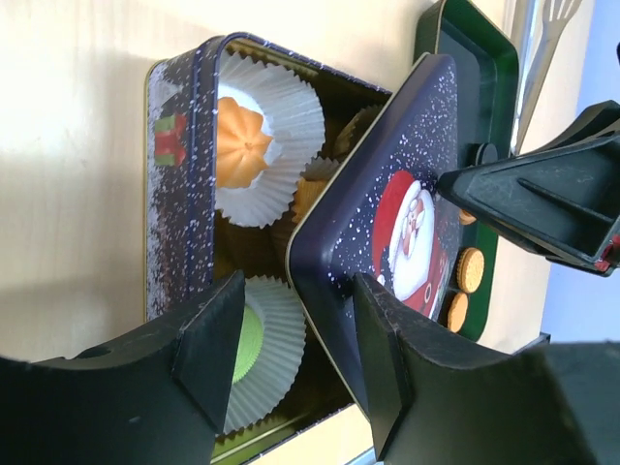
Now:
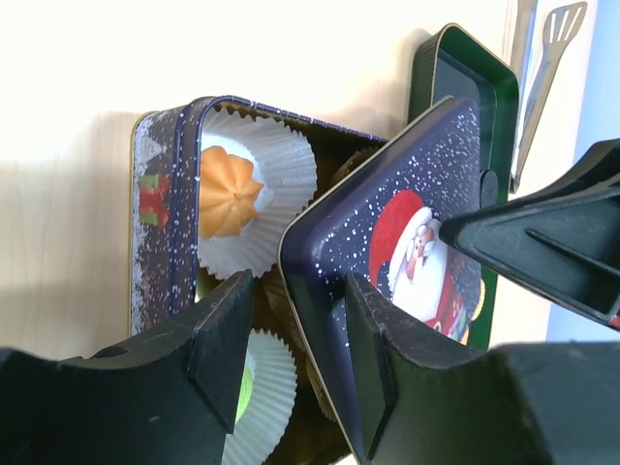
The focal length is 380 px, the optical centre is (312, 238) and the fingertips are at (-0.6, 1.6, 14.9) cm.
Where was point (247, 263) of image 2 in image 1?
[258, 212]
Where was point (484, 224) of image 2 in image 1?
[479, 173]
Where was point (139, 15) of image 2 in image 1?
out of view
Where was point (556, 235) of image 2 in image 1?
[546, 184]
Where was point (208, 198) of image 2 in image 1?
[221, 145]
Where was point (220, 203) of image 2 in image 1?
[232, 152]
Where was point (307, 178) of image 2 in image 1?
[315, 131]
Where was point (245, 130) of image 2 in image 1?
[256, 80]
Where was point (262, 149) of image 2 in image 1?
[271, 102]
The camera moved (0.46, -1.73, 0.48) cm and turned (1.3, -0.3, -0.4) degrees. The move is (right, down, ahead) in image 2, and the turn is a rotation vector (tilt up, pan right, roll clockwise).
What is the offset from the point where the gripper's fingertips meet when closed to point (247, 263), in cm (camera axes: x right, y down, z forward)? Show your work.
In image 1: (258, 212)
Lens distortion: small
Corrected for the turn = (258, 212) rotated by (-1.3, 0.3, 0.4) degrees = (260, 220)
Disparity in y = 220 - 263 = -43 px
Pixels from centre = 220 - 238 = -18 px
Depth = (focal length × move down - pixels from centre × move ahead) / disparity = (380 × (-1.73) - (-18) × 0.48) / (-43) = (-657.4 - (-8.64)) / (-43) = -648.76 / (-43) = 15.1 cm
Right of the camera = (x - centre x) × depth / focal length = (247 - 312) × 15.1 / 380 = -2.6 cm
Down from the camera = (y - centre y) × depth / focal length = (263 - 238) × 15.1 / 380 = 1.0 cm
From the fingertips = (right, down, depth) - fingertips = (-2.6, 1.0, 15.1) - (-0.6, 1.6, 14.9) = (-2.0, -0.6, 0.2) cm
Between the fingers? maybe
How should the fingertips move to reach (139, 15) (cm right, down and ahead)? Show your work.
In image 1: out of view, so can't triangulate
Depth ≈ 15.0 cm
Right of the camera ≈ -7.0 cm
Down from the camera ≈ -8.9 cm
From the fingertips = (right, down, depth) - fingertips = (-7.0, -8.9, 15.0) - (-0.6, 1.6, 14.9) = (-6.4, -10.5, 0.1) cm
Between the fingers? no
